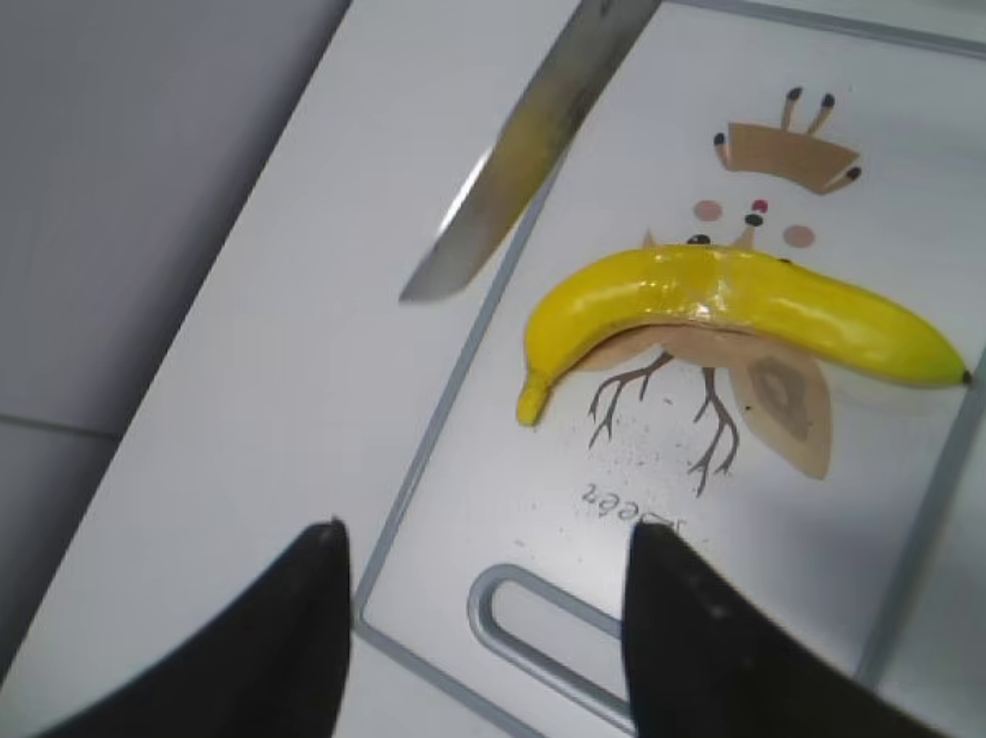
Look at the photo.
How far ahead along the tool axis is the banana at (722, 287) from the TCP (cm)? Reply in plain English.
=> 23.6 centimetres ahead.
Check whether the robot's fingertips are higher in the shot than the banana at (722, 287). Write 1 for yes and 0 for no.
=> 0.
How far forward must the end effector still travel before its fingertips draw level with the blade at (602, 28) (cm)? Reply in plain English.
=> Around 36.8 centimetres to go.
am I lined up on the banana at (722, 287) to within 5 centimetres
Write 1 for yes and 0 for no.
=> 0
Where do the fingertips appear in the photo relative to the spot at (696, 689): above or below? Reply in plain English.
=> The fingertips appear above the spot at (696, 689) in the photo.
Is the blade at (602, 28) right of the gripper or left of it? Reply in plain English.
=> Hmm, right.
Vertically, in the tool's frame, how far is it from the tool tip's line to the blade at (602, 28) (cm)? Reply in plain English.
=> Move 9.2 centimetres up.
